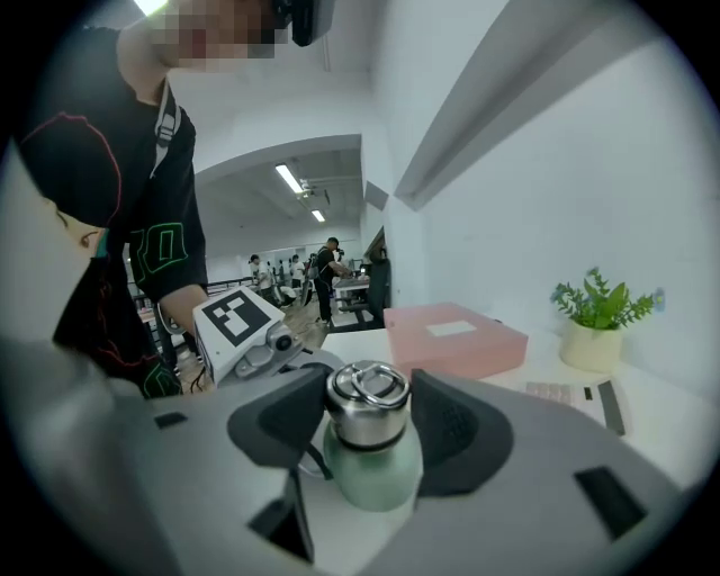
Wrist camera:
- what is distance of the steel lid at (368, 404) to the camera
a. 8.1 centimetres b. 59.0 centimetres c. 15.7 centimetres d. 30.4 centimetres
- a. 8.1 centimetres
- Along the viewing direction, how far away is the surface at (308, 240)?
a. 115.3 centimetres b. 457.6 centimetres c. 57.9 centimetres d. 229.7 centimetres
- b. 457.6 centimetres
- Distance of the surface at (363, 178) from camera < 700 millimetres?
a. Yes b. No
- b. No
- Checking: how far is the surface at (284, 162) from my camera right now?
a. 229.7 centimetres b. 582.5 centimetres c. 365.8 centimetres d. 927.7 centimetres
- a. 229.7 centimetres
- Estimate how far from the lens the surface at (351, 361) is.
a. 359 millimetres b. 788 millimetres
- a. 359 millimetres
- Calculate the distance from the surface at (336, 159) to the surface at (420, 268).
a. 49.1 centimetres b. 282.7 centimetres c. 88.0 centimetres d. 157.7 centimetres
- b. 282.7 centimetres
